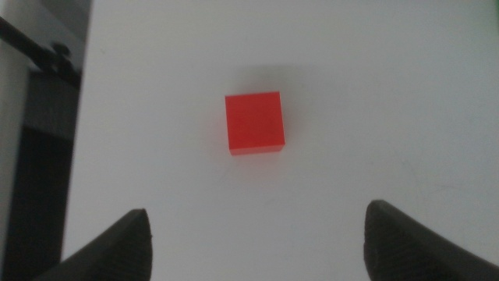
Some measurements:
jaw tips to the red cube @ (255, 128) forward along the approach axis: 7.4 in
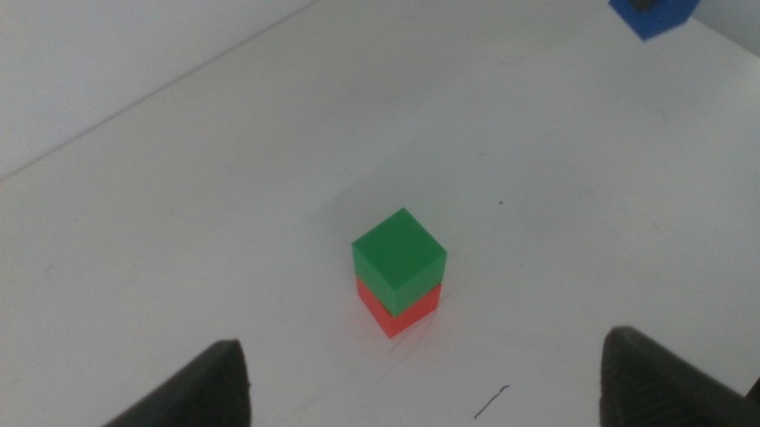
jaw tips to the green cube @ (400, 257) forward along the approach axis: 11.0 in
